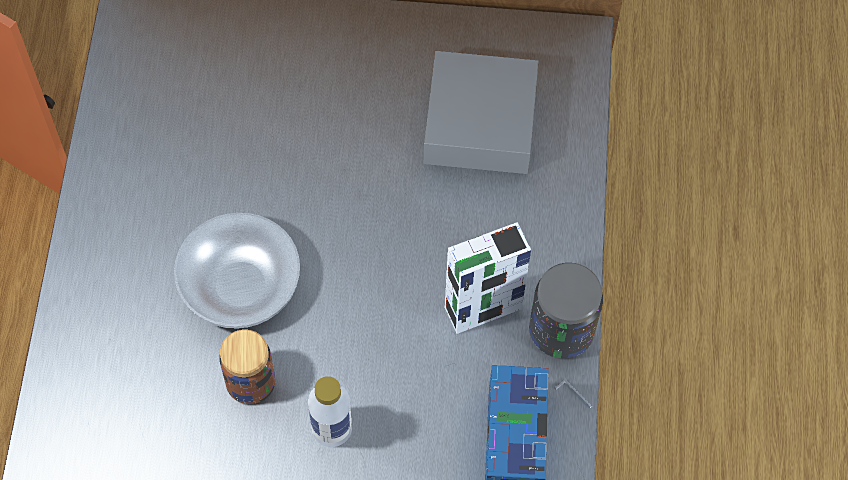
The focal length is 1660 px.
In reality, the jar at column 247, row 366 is 0.06 metres wide.
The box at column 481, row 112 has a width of 0.13 metres.
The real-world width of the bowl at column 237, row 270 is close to 0.15 metres.
